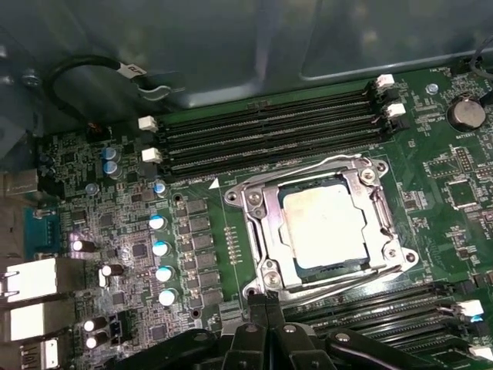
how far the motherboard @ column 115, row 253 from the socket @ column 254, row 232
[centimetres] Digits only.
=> 8.0
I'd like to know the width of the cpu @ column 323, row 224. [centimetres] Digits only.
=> 4.4
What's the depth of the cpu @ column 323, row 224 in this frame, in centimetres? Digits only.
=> 17.2
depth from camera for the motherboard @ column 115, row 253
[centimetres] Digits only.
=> 17.3
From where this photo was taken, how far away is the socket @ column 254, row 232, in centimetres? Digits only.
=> 17.5
